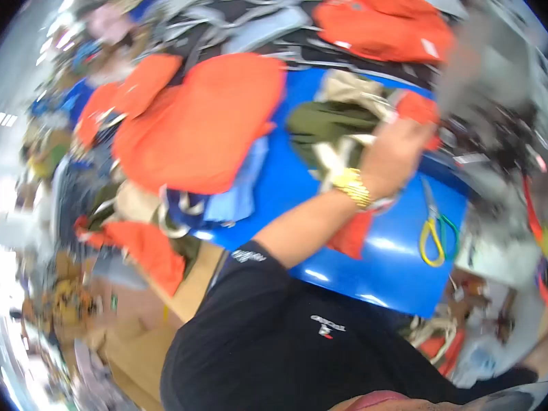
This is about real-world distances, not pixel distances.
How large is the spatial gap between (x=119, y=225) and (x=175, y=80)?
0.604 meters

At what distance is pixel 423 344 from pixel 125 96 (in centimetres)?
169.8

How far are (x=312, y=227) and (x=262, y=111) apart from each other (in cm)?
27.2

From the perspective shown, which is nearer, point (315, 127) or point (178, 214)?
point (315, 127)

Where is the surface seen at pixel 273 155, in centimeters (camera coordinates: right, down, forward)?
(-0.2, -11.6, 48.2)

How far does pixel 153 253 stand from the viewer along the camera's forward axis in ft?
2.200

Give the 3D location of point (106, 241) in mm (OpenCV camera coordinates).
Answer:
(-703, 143, 671)

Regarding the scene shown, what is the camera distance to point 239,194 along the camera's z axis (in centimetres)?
45.3

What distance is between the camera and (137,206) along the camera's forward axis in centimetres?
60.2

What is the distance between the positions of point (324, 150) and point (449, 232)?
343mm

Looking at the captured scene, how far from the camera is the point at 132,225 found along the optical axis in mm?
641

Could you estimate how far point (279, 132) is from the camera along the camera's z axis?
47.0 centimetres

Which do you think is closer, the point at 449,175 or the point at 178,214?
the point at 449,175

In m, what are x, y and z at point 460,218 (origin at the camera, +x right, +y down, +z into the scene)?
(0.448, 0.025, 0.359)

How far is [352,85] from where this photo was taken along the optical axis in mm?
347

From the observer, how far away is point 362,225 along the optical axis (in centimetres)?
36.9

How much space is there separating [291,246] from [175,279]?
0.555 metres

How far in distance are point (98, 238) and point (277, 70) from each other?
2.820ft

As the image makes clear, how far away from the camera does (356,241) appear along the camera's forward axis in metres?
0.370

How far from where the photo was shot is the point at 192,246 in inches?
25.08
